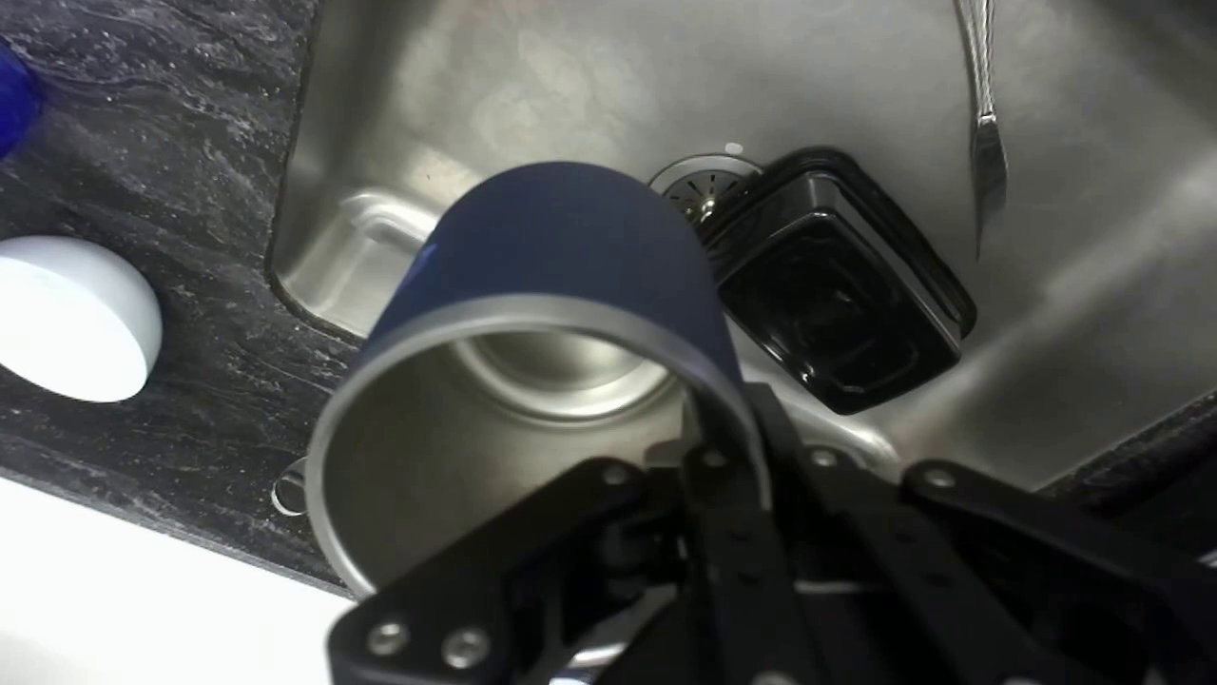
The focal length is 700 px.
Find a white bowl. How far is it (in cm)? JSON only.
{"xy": [86, 319], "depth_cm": 42.0}
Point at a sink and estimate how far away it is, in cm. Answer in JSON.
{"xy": [570, 87], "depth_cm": 47.4}
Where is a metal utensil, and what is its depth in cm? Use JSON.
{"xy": [984, 125], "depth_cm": 45.1}
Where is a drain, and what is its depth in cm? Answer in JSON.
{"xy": [699, 181], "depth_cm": 50.8}
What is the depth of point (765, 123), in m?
0.473
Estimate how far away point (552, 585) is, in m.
0.107
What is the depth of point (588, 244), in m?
0.144
